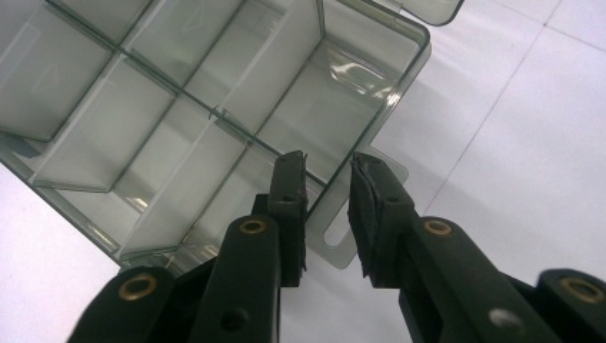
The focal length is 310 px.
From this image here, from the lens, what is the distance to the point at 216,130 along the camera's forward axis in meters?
0.117

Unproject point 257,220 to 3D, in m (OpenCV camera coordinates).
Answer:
(-0.011, 0.012, 0.074)

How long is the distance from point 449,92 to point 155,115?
0.142m

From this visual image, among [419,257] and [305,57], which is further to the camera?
[305,57]

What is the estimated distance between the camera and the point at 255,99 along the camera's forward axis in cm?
12.9

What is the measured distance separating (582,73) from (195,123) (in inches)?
7.07

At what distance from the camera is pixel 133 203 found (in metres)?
0.155

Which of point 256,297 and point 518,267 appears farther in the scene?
point 518,267

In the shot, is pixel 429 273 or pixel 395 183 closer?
pixel 429 273

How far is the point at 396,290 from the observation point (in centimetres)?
13.4

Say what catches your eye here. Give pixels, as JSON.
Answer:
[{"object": "box latch", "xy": [336, 236]}]

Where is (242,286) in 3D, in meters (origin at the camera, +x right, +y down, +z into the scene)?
(-0.011, 0.020, 0.055)

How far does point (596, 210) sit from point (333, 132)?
0.114 metres

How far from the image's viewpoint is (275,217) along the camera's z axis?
7.6 cm

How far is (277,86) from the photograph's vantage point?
0.141m

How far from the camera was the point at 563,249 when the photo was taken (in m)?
0.127

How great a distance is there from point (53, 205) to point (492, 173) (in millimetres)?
179

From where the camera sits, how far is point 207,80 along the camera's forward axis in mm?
158
